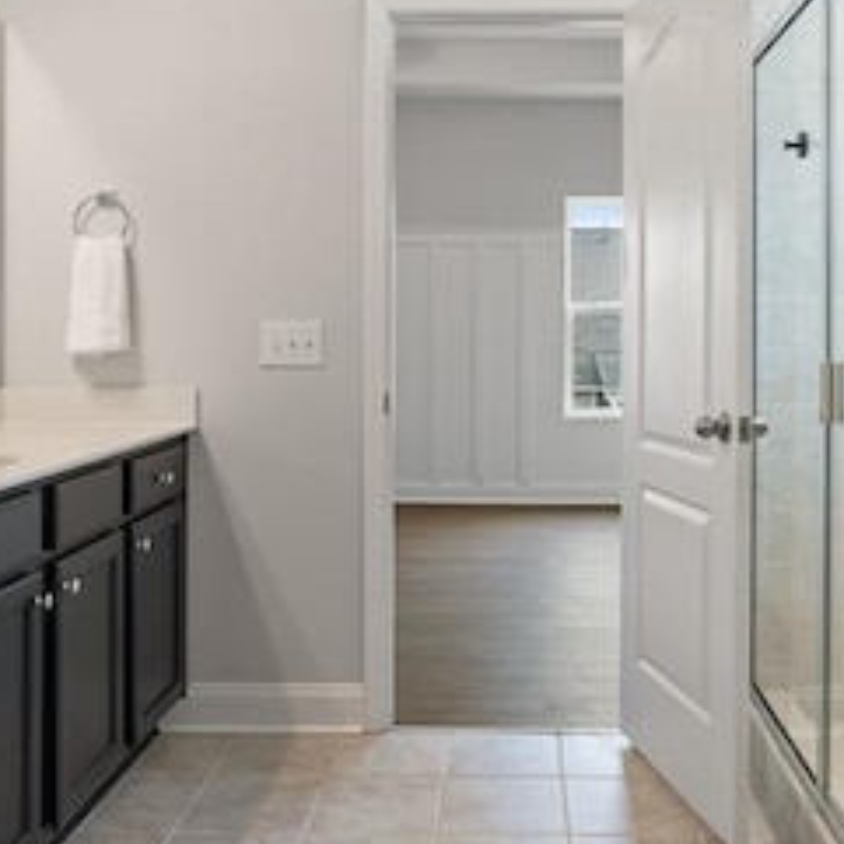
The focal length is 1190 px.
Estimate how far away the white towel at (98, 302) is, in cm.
324.6
